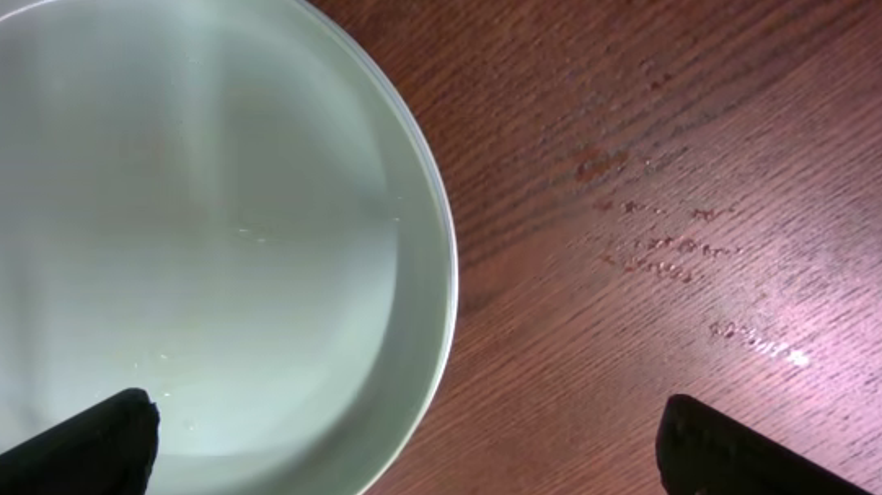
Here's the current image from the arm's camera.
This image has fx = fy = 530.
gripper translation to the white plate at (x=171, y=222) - 0.07 m left, then 0.00 m up, then 0.08 m forward
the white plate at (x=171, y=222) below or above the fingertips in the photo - above
